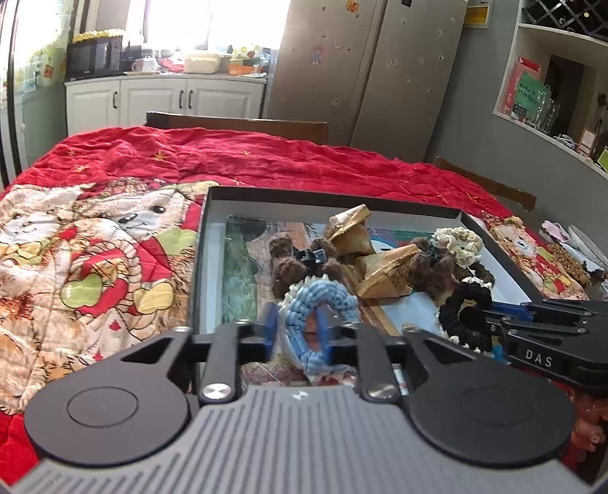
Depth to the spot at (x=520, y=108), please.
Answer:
34 in.
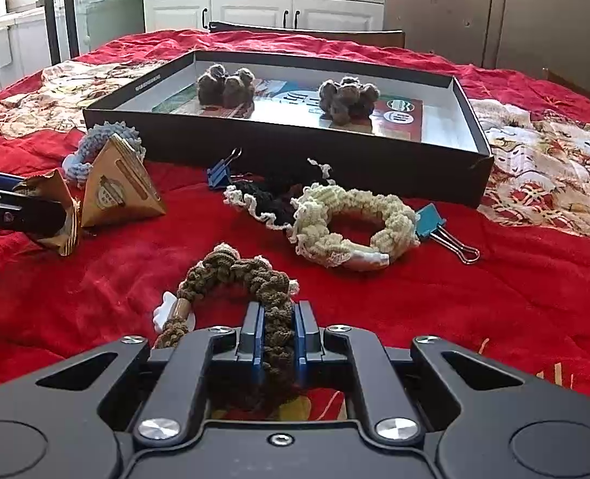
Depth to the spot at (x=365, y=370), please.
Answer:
3 in.
